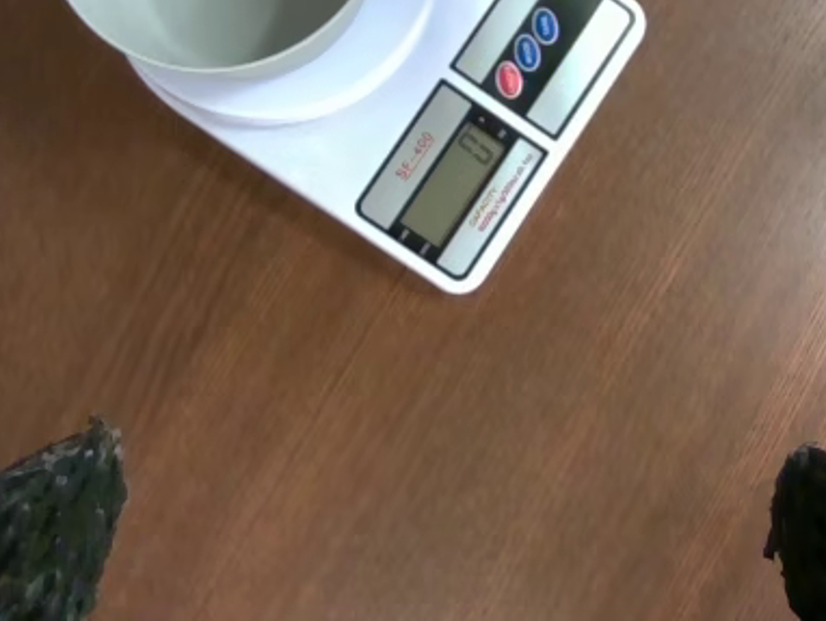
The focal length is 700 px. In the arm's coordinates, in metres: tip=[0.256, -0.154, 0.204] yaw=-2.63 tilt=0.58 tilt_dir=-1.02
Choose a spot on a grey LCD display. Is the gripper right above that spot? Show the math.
Grey LCD display: pixel (474, 154)
Going straight down, the gripper lands at: (470, 371)
Gap right in the image ≈ 0.002 m
Gap up in the image ≈ 0.092 m
Image right, in the arm's axes = (cos(yaw), sin(yaw)) = (cos(-2.63), sin(-2.63)) = (-0.872, -0.490)
Image up, in the arm's axes = (-sin(yaw), cos(yaw)) = (0.490, -0.872)
Move = gap right × image right + gap up × image up = 0.002 × (-0.872, -0.490) + 0.092 × (0.490, -0.872) = (0.043, -0.081) m
Goal = tip + move = (0.256, -0.154) + (0.043, -0.081) = (0.299, -0.235) m
Distance to move = √(0.043² + (-0.081)²) = 0.092 m
Lined up (within 0.02 m)? 0.092 ≥ 0.02, so no
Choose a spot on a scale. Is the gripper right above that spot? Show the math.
Scale: pixel (418, 130)
Going straight down, the gripper lands at: (470, 371)
Gap right in the image ≈ -0.022 m
Gap up in the image ≈ 0.100 m
Image right, in the arm's axes = (cos(yaw), sin(yaw)) = (cos(-2.63), sin(-2.63)) = (-0.872, -0.490)
Image up, in the arm's axes = (-sin(yaw), cos(yaw)) = (0.490, -0.872)
Move = gap right × image right + gap up × image up = -0.022 × (-0.872, -0.490) + 0.100 × (0.490, -0.872) = (0.068, -0.076) m
Goal = tip + move = (0.256, -0.154) + (0.068, -0.076) = (0.324, -0.230) m
Distance to move = √(0.068² + (-0.076)²) = 0.102 m
Lined up (within 0.02 m)? 0.102 ≥ 0.02, so no
